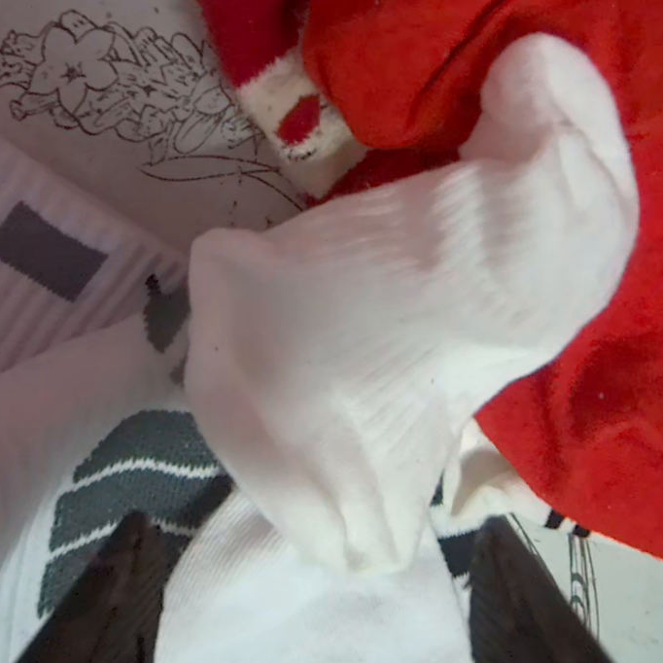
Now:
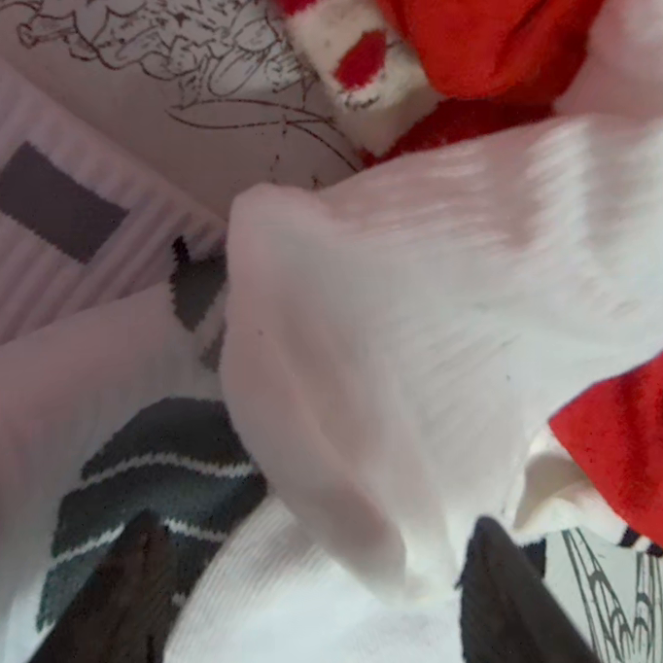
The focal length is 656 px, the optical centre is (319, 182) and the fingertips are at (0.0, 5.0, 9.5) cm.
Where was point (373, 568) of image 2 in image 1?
[322, 545]
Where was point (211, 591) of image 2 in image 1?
[186, 574]
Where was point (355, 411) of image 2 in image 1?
[302, 414]
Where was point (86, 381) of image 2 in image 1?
[75, 398]
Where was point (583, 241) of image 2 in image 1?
[482, 263]
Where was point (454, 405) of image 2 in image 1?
[387, 406]
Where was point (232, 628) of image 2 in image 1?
[205, 604]
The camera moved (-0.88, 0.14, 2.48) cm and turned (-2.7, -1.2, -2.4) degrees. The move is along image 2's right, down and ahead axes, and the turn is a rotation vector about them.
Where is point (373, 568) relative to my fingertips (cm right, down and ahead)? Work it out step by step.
Match in image 1: (322, 545)
Lens distortion: small
With the camera's turn undone = (322, 545) rotated by (2.7, 1.2, 2.4) degrees = (321, 506)
Shift in y = 506 - 568 = -62 px
Pixels from centre = 506 - 182 = 324 px
Depth = (focal length * move down - pixels from centre * move ahead) / shift = (656 * 0.14 - 324 * 2.48) / (-62) = (91.84 - 803.52) / (-62) = -711.68 / (-62) = 11.5 cm
Right of the camera: about 1.0 cm
Down from the camera: about 6.3 cm
From the fingertips = (right, down, depth) - fingertips = (1.0, 6.3, 11.5) - (0.0, 5.0, 9.5) = (1.0, 1.3, 2.0) cm
Would the fingertips close on that exact spot? no
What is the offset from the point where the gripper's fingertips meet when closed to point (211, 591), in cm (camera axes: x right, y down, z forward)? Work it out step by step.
Match in image 1: (186, 574)
Lens distortion: small
With the camera's turn undone = (186, 574) rotated by (2.7, 1.2, 2.4) degrees = (188, 526)
Shift in y = 526 - 591 = -65 px
Pixels from centre = 526 - 182 = 344 px
Depth = (focal length * move down - pixels from centre * move ahead) / shift = (656 * 0.14 - 344 * 2.48) / (-65) = (91.84 - 853.12) / (-65) = -761.28 / (-65) = 11.7 cm
Right of the camera: about -1.9 cm
Down from the camera: about 6.8 cm
From the fingertips = (right, down, depth) - fingertips = (-1.9, 6.8, 11.7) - (0.0, 5.0, 9.5) = (-1.9, 1.8, 2.2) cm
Would the fingertips close on that exact spot? no
